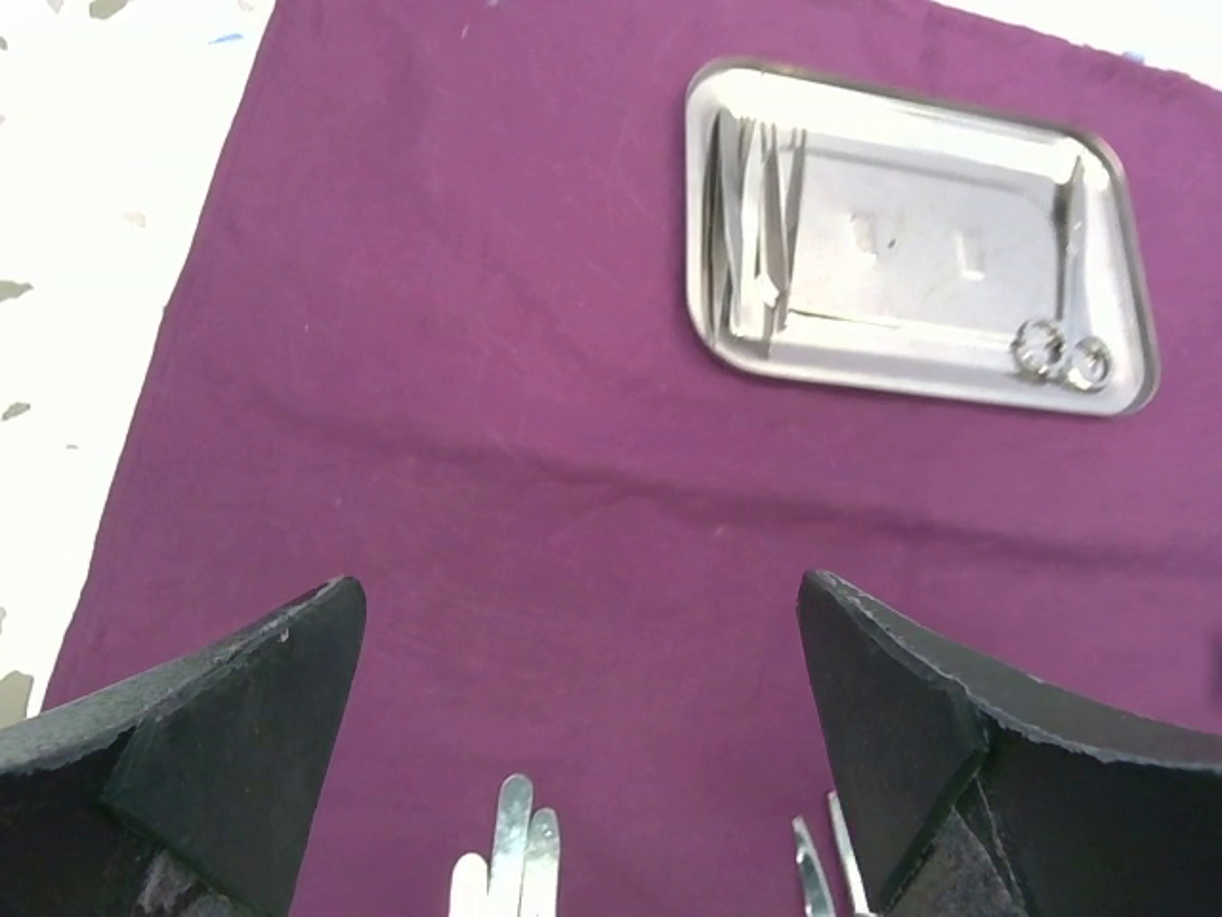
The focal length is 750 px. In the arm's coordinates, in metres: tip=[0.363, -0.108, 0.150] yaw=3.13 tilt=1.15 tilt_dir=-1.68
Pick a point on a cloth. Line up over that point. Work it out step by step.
Cloth: at (434, 383)
Spot straight below the gripper: (523, 635)
Gap right in the picture ~ -0.038 m
Gap up in the picture ~ 0.096 m
Picture right, in the arm's axes = (cos(yaw), sin(yaw)) = (cos(3.13), sin(3.13)) = (-1.000, 0.012)
Picture up, in the arm's axes = (-sin(yaw), cos(yaw)) = (-0.012, -1.000)
Move = gap right * picture right + gap up * picture up = -0.038 * (-1.000, 0.012) + 0.096 * (-0.012, -1.000) = (0.037, -0.096) m
Target = tip + move = (0.363, -0.108) + (0.037, -0.096) = (0.400, -0.204) m
Length of the move = sqrt(0.037**2 + (-0.096)**2) = 0.103 m
Lined up before the move (within 0.02 m)? 0.103 >= 0.02, so no
